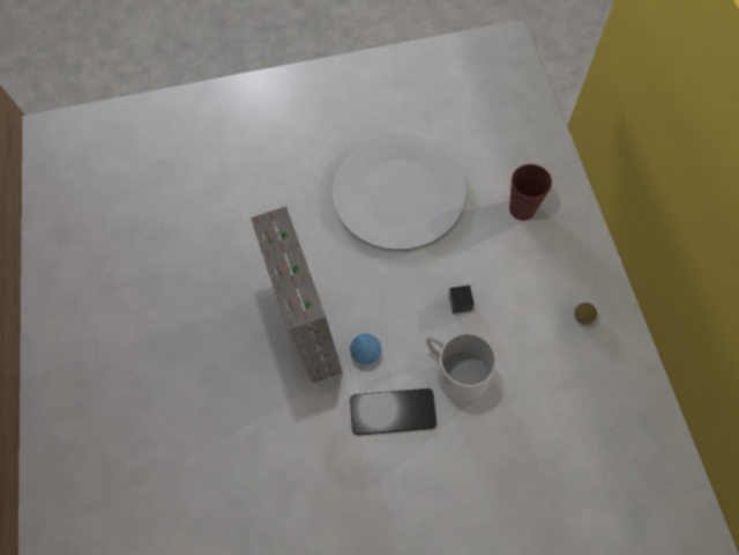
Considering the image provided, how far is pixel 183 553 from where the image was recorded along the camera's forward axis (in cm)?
108.2

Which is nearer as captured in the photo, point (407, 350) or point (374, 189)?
point (407, 350)

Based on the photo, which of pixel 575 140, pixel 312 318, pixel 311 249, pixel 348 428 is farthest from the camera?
pixel 575 140

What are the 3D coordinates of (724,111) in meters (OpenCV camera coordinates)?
(0.646, -0.301, 1.207)

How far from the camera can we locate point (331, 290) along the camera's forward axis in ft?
4.123

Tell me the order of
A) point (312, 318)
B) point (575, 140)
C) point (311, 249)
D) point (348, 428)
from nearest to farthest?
1. point (312, 318)
2. point (348, 428)
3. point (311, 249)
4. point (575, 140)

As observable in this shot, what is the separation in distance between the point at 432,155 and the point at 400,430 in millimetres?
560

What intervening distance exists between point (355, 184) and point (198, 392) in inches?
19.87

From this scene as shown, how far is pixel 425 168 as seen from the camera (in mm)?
1351

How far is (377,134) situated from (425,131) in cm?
10.2

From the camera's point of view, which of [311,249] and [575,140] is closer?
[311,249]

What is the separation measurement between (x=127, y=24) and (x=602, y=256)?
6.781 feet

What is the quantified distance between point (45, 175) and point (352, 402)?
81.5cm

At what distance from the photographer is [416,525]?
3.554 ft

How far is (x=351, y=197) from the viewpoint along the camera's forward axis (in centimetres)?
132.6

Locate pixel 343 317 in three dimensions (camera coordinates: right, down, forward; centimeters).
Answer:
(-4.8, 7.4, 123.4)

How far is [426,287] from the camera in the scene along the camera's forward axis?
1.251m

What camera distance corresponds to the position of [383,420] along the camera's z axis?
1146 millimetres

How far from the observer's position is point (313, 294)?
3.092 feet

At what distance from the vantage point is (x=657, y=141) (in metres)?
1.463

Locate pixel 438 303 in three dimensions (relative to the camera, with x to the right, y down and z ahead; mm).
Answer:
(128, 48, 1237)

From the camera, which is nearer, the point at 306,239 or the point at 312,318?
the point at 312,318

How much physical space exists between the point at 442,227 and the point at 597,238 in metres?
0.297
